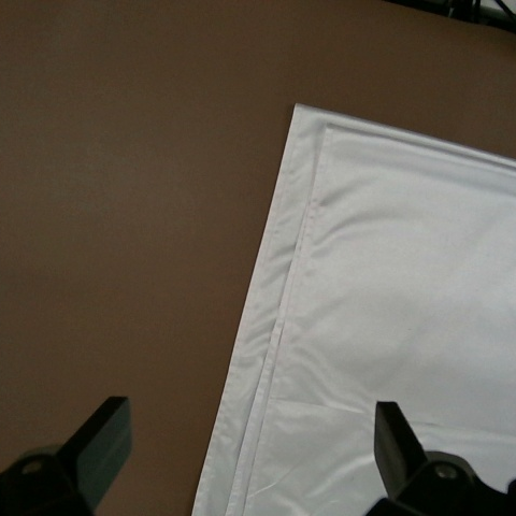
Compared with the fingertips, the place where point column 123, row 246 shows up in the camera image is higher.
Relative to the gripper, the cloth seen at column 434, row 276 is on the right.
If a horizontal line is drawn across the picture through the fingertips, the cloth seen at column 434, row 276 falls above it.
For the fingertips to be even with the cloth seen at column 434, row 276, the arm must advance 37.8 cm.
